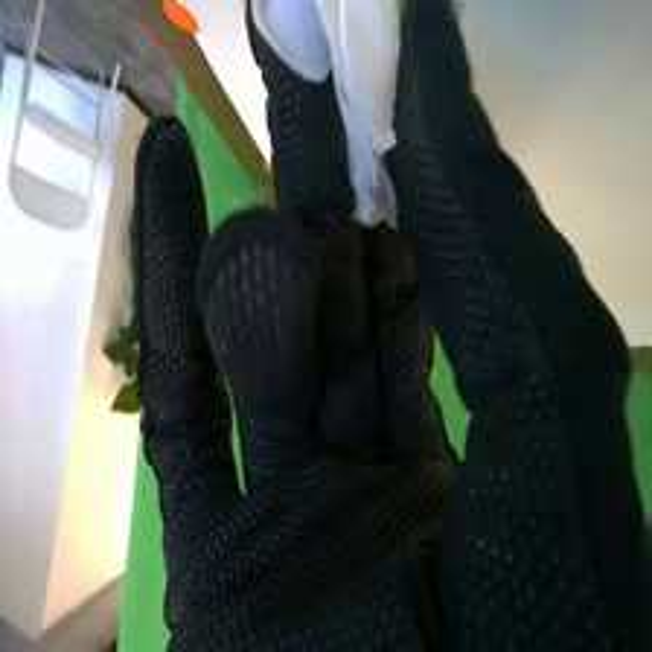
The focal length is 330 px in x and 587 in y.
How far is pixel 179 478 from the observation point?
102mm

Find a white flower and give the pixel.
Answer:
(368, 74)

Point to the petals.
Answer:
(298,33)
